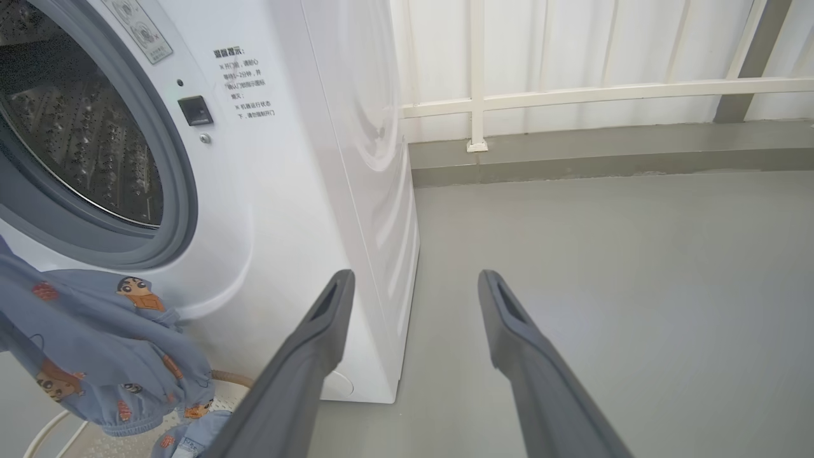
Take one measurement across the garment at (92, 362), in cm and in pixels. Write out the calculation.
Real size ≈ 14.6 cm
Edge pixels: (77, 416), (119, 275)
Size in pixels = √((119 - 77)² + (416 - 275)²) = 147 px
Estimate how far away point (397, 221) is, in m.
0.52
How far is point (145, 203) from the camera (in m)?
0.57
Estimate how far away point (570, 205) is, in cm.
85.0
